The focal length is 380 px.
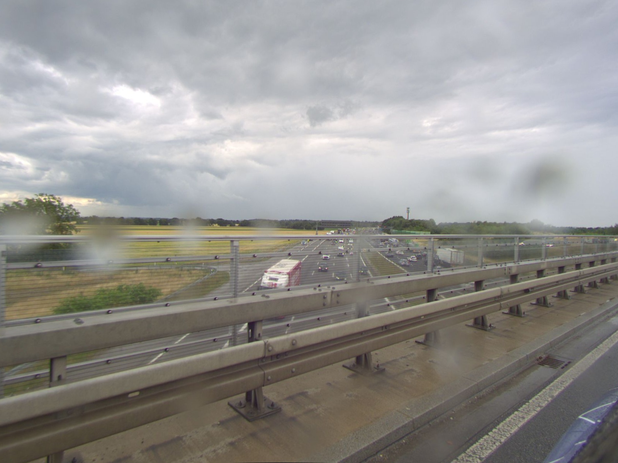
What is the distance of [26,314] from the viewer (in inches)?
1329

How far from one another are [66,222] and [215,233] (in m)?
78.6

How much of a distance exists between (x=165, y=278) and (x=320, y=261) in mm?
60717

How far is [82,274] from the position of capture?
61232mm

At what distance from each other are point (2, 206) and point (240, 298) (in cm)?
5589

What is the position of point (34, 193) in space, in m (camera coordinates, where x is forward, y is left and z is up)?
(67.78, 50.99, 6.80)

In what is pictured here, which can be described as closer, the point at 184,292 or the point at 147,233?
the point at 147,233

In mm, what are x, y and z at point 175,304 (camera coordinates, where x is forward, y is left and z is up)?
(40350, 14320, -7550)

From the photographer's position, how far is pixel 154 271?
66.0 metres

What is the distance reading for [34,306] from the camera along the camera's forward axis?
3866cm

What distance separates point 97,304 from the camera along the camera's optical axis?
30957 mm

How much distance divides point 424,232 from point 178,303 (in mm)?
38458

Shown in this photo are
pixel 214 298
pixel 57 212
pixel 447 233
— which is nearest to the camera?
pixel 447 233

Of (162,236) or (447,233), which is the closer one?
(162,236)

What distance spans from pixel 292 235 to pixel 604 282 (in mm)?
10313

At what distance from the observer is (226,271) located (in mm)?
66017

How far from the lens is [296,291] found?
48.6 meters

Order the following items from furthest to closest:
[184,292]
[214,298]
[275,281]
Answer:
[184,292], [214,298], [275,281]

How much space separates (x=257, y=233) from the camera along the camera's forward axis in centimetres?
416

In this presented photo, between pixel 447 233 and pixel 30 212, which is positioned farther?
pixel 30 212

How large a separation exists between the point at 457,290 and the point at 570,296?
9.18 feet

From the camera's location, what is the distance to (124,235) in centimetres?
316

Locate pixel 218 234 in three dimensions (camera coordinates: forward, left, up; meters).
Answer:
(3.75, 0.91, -0.03)
